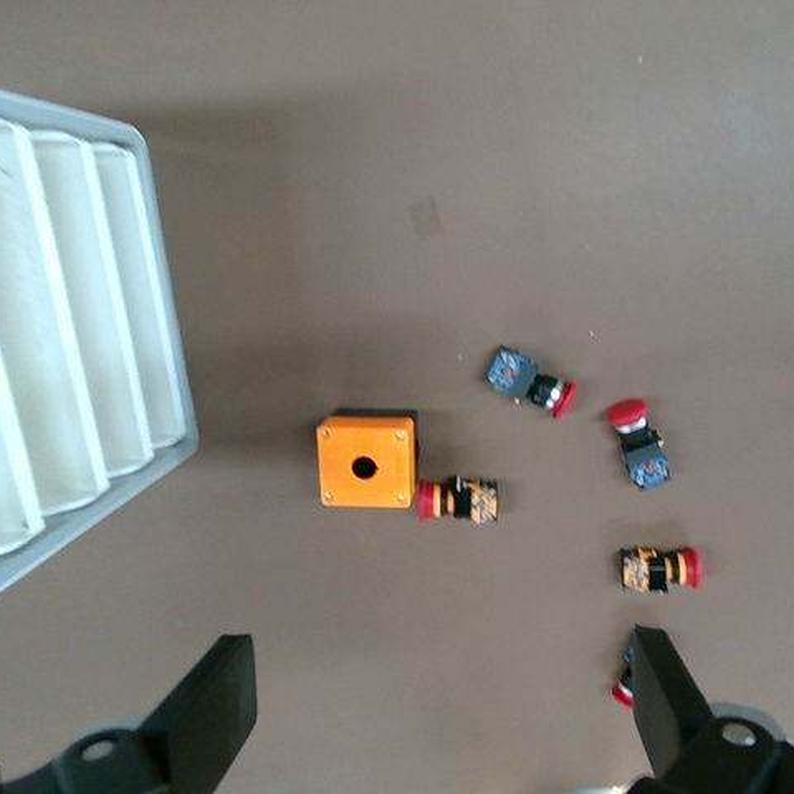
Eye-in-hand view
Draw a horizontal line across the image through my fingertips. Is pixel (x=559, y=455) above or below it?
above
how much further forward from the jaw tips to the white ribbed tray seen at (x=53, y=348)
0.280 m
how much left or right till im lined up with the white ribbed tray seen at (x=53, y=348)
left: 0.289 m
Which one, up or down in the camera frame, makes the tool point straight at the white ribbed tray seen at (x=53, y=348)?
up
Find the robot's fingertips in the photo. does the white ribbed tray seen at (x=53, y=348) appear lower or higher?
higher
